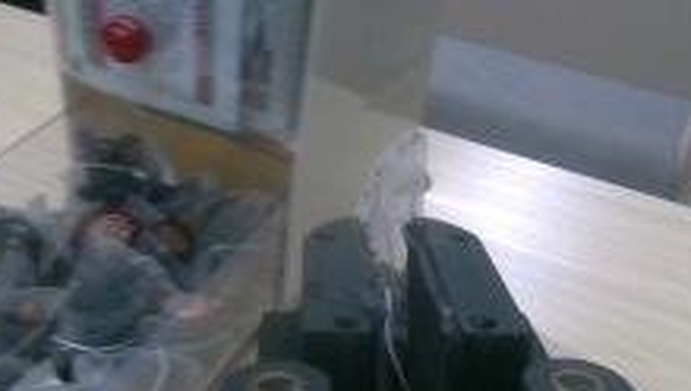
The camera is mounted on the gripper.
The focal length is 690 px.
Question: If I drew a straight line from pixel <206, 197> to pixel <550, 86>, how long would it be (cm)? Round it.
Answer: 202 centimetres

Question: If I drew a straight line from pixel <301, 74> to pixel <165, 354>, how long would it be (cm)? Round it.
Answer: 11 centimetres

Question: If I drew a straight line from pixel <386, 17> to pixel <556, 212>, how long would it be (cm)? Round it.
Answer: 21 centimetres

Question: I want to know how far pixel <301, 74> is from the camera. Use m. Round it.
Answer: 0.26 metres

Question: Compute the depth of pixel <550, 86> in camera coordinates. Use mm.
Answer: 2174 millimetres

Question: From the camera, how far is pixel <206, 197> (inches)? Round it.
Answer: 12 inches

